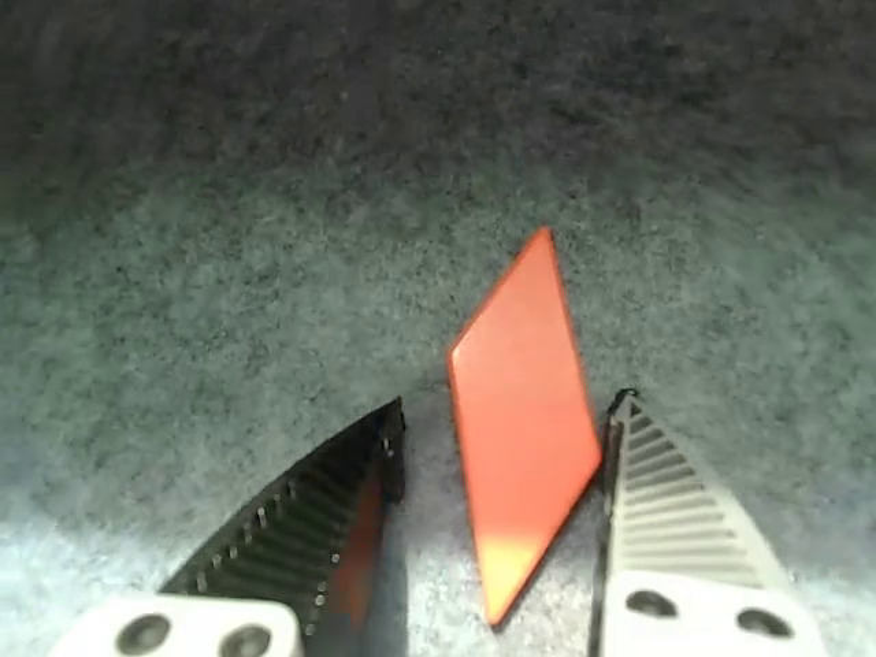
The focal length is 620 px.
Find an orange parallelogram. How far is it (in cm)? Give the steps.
Location: (522, 404)
Edge pixels: (459, 435), (590, 415)
Size in pixels = √((590 - 459)² + (435 - 415)²) = 133 px
Real size ≈ 2.2 cm
Distance = focal length · real size / size in pixels = 620 · 2.2 / 133 = 10.3 cm
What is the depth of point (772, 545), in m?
0.10
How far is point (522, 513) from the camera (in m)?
0.10
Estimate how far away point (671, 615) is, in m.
0.07
